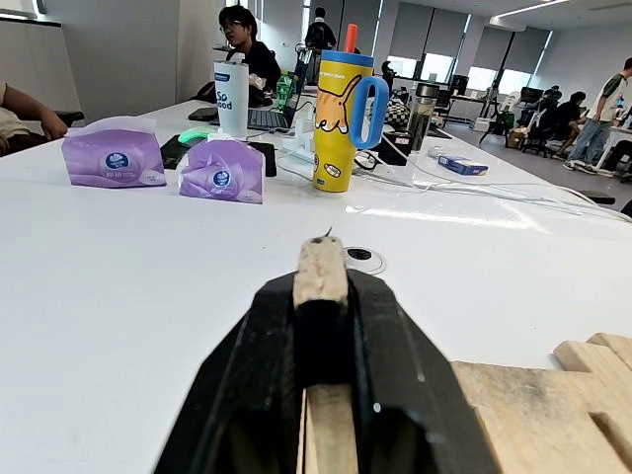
**Question:** Please verify whether the lens is less than 40 mm from pixel [378, 311].
**Answer:** no

**Question:** Please verify whether the lens is less than 200 mm from pixel [199, 178].
**Answer:** no

**Question:** Please verify whether the lens is less than 440 mm from pixel [22, 297].
**Answer:** yes

